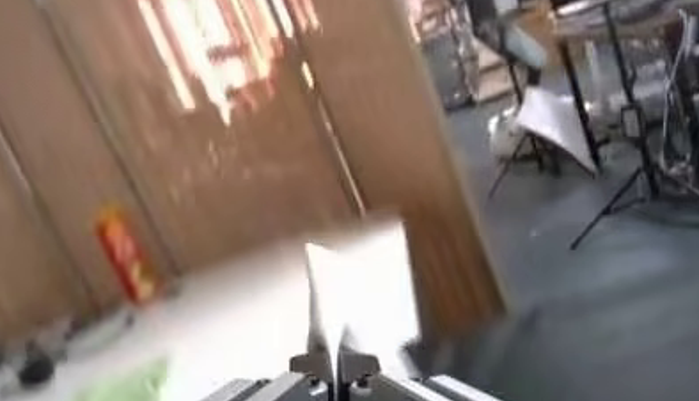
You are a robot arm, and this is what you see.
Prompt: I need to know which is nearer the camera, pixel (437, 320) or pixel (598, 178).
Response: Pixel (437, 320)

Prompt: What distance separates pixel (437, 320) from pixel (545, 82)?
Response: 3.08 m

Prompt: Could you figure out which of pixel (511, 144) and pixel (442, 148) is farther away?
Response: Pixel (511, 144)

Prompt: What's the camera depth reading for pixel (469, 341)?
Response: 0.60 m

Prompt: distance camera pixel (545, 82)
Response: 3.92 m

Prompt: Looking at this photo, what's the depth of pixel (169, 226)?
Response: 1.38 m

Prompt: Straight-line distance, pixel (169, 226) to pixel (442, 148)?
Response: 0.71 m

